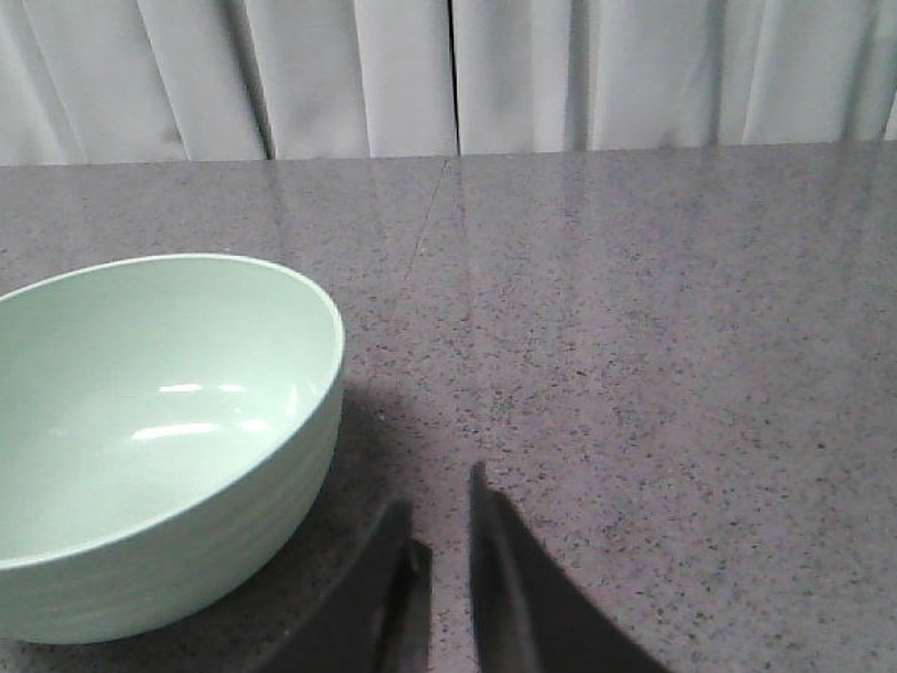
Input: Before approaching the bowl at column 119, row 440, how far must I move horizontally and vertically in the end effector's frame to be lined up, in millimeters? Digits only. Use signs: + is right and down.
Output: [-165, 109]
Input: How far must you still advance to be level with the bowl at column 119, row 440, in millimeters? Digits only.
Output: 246
